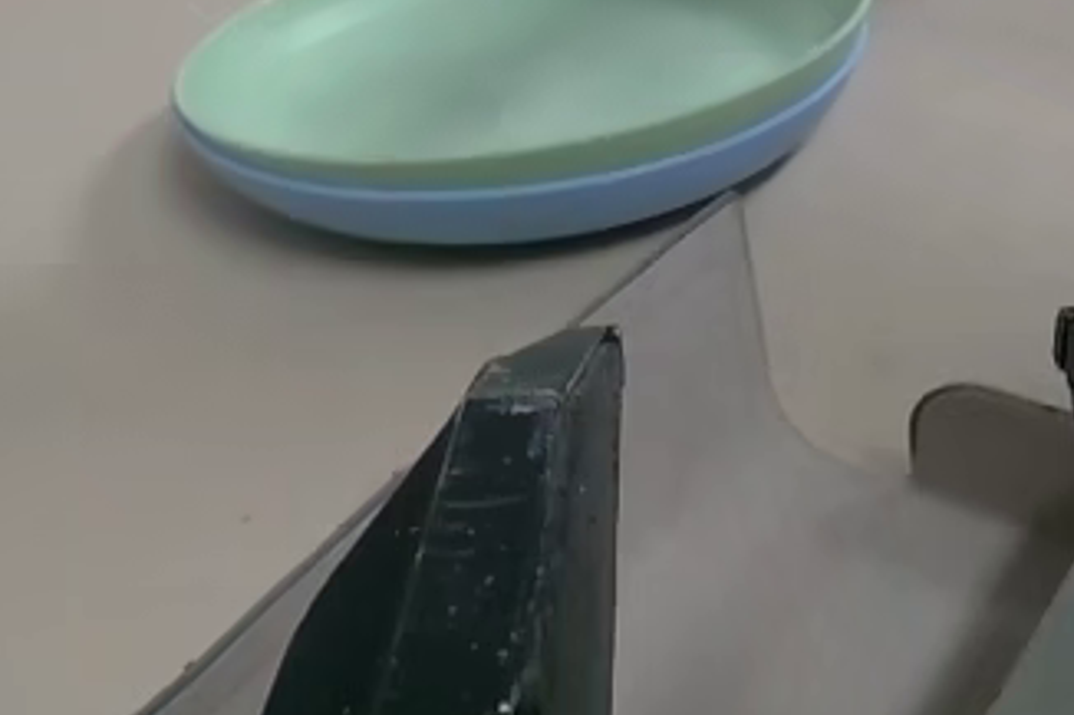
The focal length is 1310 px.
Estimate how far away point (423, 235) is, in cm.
28.4
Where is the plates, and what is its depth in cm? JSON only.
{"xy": [522, 84], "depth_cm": 36.7}
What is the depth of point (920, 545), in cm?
20.4
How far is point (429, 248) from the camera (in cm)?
30.0
